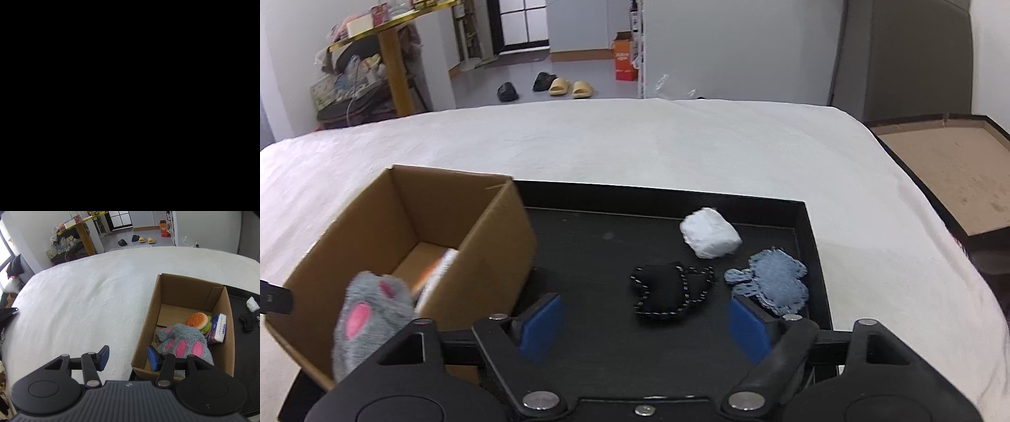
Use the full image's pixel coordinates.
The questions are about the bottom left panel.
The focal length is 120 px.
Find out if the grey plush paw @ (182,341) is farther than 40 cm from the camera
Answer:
No.
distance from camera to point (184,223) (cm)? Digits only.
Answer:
93.7
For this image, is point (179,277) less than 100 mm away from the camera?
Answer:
No.
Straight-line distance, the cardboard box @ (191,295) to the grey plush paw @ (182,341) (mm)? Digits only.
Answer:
129
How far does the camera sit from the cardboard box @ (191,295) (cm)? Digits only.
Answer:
24.4
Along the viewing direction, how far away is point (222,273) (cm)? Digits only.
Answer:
34.0
